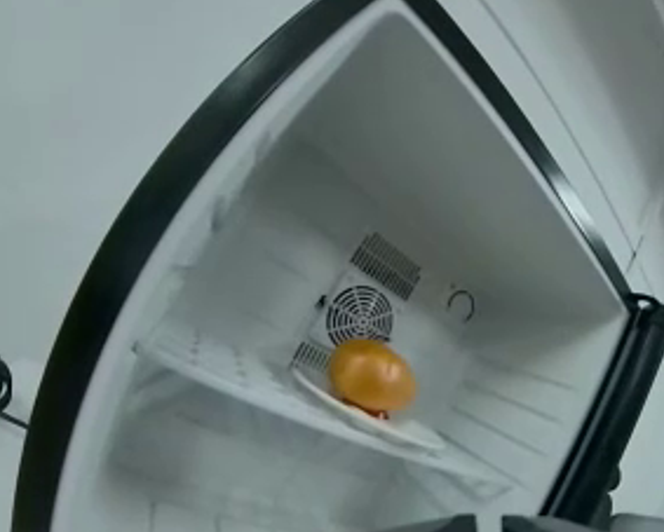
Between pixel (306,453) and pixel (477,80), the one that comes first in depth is pixel (477,80).
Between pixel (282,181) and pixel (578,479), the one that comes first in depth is pixel (578,479).
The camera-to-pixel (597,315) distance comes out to 31.8 cm.
